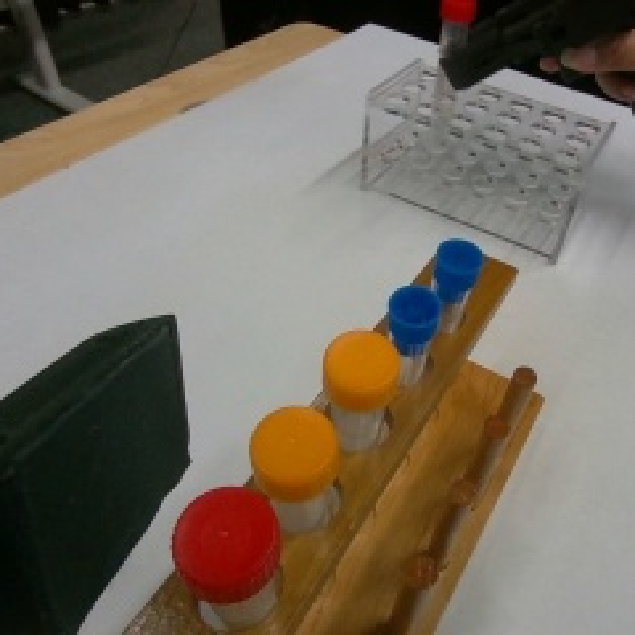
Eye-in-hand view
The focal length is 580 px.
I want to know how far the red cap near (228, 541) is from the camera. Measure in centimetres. 11.4 cm
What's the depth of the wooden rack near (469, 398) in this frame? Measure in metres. 0.287 m
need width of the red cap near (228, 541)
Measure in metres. 0.021 m
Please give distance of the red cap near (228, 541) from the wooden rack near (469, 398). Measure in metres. 0.185 m
